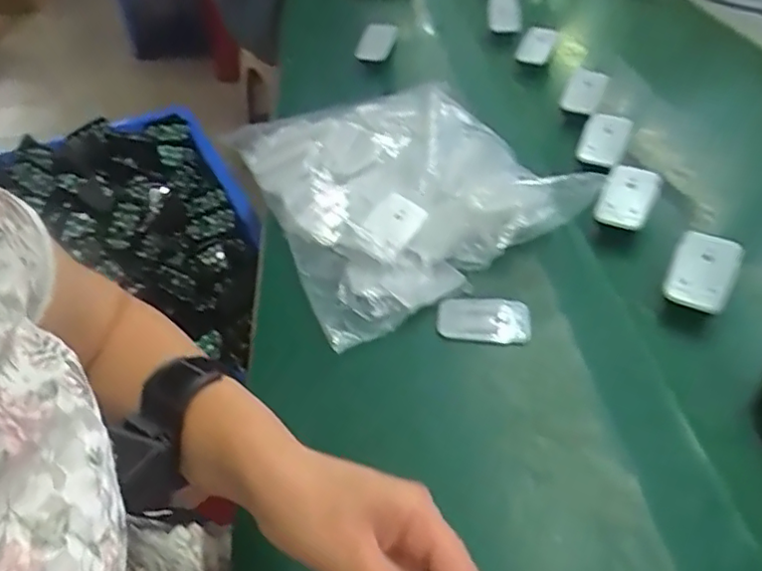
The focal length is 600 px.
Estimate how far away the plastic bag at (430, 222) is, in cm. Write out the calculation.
Edges: (316, 318), (604, 174)
Actual span ≈ 31.5 cm
Span in the image = sqrt((604 - 316)^2 + (318 - 174)^2) = 322 px
Distance = focal length * actual span / span in the image = 600 * 31.5 / 322 = 58.7 cm
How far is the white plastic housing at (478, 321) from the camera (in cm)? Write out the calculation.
Edges: (437, 315), (531, 325)
Actual span ≈ 7.5 cm
Span in the image = sqrt((531 - 437)^2 + (325 - 315)^2) = 95 px
Distance = focal length * actual span / span in the image = 600 * 7.5 / 95 = 47.4 cm
